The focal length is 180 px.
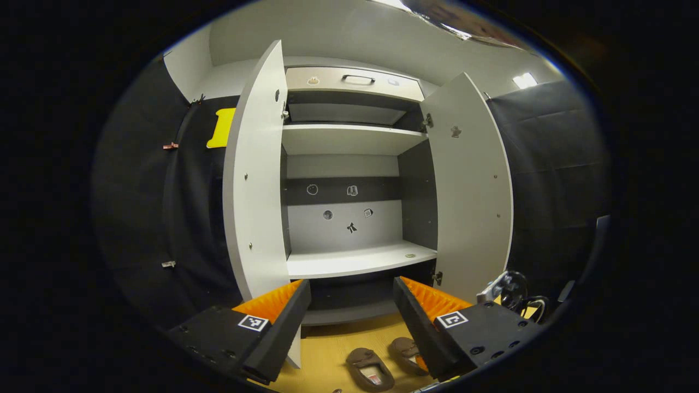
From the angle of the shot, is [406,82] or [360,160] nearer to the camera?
[406,82]

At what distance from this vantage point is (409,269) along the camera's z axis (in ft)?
2.14

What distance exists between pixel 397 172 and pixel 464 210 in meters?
0.45

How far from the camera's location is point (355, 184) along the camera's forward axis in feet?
2.45

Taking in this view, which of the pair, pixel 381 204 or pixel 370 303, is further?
pixel 381 204

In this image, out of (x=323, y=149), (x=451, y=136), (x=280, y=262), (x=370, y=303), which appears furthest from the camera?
(x=323, y=149)

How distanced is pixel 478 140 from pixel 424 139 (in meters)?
0.25

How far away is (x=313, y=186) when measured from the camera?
708 millimetres

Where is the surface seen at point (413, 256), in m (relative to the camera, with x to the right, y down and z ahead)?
(0.205, 0.208, 0.500)

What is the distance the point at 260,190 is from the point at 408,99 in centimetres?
59.8

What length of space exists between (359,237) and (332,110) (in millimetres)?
611

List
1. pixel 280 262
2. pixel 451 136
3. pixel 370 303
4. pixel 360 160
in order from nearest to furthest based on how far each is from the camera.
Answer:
pixel 280 262 < pixel 451 136 < pixel 370 303 < pixel 360 160

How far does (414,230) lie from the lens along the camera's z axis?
0.66 meters

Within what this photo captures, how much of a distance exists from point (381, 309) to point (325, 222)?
438 mm

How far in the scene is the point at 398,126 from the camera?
0.72 metres

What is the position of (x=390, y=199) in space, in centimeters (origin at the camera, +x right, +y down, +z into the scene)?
(19.3, 0.2, 77.8)

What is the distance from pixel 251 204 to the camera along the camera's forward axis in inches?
8.57

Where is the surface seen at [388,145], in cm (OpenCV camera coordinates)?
(15.3, -23.2, 62.6)

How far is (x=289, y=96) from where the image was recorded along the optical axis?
1.532ft

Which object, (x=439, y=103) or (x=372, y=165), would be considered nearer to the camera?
(x=439, y=103)

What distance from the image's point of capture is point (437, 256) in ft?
1.59

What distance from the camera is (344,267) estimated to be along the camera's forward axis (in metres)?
0.47

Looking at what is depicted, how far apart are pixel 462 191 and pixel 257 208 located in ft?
1.55
